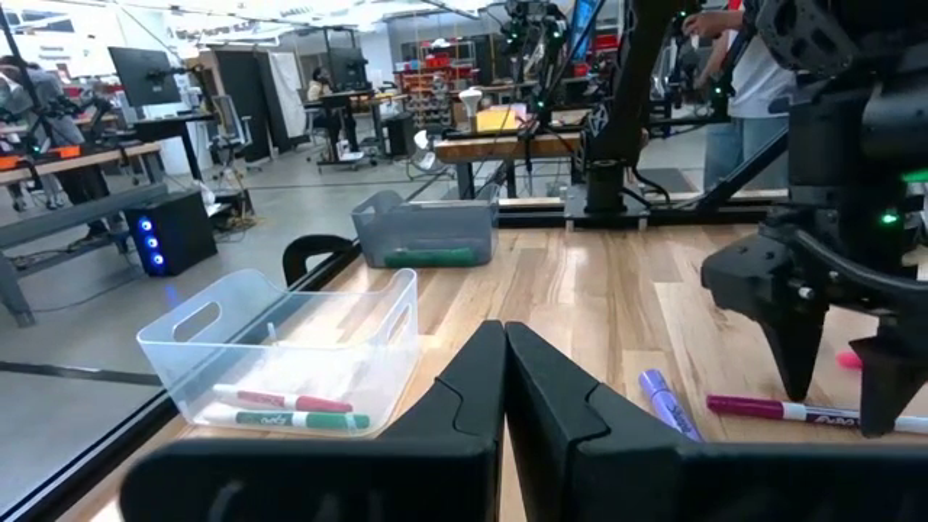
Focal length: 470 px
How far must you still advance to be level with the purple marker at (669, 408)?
0.177m.
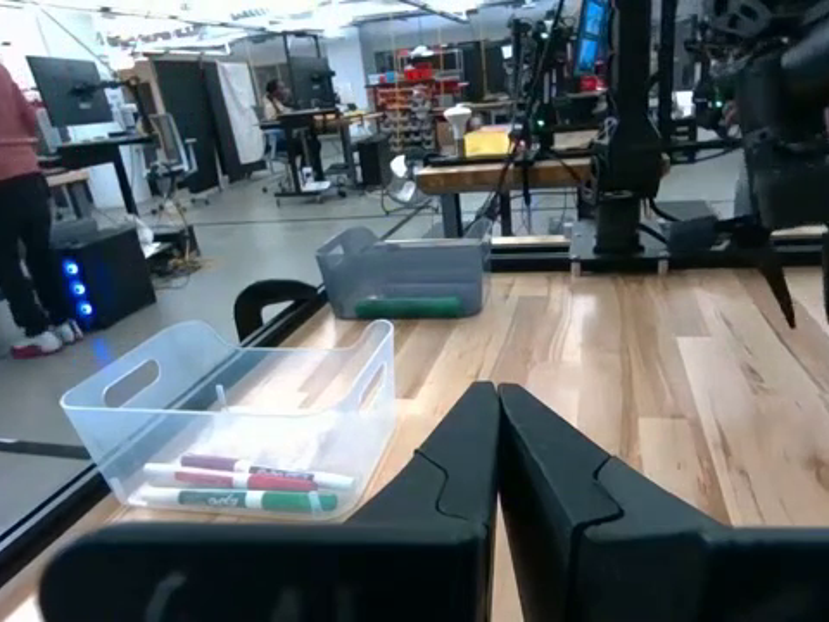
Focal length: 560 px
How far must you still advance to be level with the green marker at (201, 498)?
0.203m.
